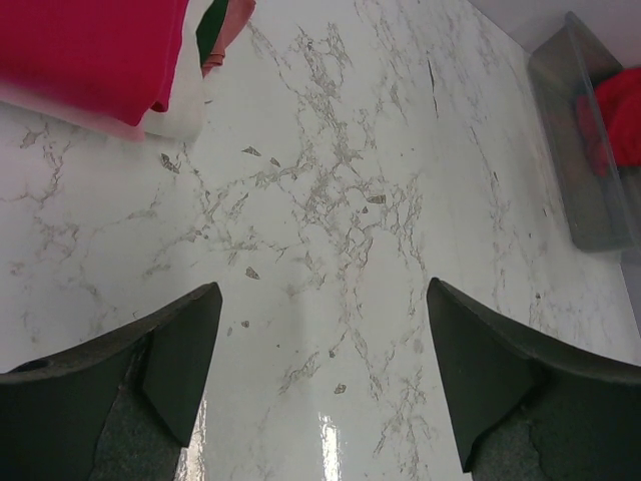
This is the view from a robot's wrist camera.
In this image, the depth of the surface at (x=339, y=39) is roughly 38.9cm.
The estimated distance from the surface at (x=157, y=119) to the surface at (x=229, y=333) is 13.1cm.
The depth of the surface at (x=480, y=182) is 48.2cm.
